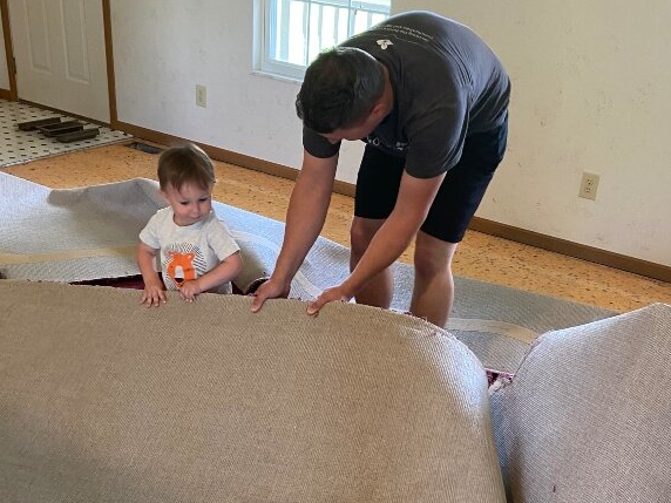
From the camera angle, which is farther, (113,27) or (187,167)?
(113,27)

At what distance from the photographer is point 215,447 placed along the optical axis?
128 cm

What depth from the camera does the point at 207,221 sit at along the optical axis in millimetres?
1727

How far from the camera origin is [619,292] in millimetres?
2771

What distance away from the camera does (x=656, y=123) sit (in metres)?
2.73

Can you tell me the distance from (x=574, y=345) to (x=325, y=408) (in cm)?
46

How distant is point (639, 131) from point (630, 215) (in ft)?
1.11

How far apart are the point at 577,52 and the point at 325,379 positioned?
2.06 m

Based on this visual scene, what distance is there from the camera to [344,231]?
124 inches

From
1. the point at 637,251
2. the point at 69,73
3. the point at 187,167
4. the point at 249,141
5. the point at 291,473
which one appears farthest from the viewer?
the point at 69,73

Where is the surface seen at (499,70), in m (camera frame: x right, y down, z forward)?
(0.39, -0.43, 1.73)

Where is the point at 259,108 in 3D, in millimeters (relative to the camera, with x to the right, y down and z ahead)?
(-393, -746, 3834)

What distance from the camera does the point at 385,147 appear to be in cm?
166

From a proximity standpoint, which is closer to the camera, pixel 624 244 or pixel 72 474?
pixel 72 474

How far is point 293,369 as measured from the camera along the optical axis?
131cm

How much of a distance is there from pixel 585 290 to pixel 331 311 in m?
1.70

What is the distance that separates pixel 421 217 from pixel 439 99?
0.80 feet

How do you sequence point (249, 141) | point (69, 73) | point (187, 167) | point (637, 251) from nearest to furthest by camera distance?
point (187, 167) → point (637, 251) → point (249, 141) → point (69, 73)

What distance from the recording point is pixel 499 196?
10.5 ft

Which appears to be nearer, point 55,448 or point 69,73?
point 55,448

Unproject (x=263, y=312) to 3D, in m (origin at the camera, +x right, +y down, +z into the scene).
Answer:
(-0.14, 0.12, 1.42)

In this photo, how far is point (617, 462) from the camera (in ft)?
3.47

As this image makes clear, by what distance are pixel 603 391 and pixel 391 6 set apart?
242 cm
